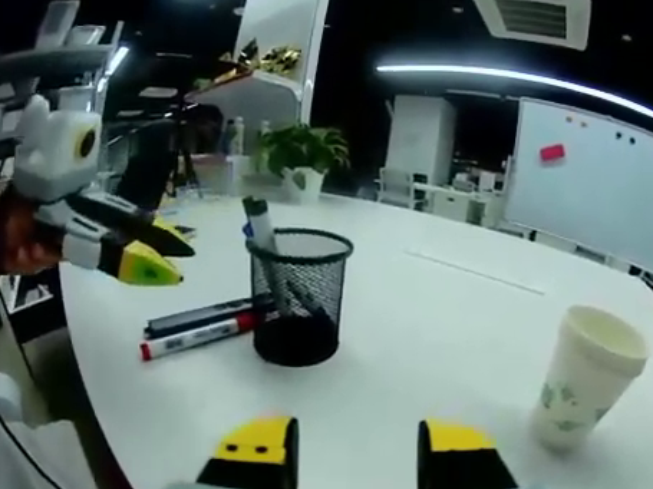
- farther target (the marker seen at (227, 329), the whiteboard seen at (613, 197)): whiteboard
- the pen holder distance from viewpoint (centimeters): 21.1
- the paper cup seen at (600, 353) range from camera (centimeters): 13.0
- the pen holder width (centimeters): 7.0
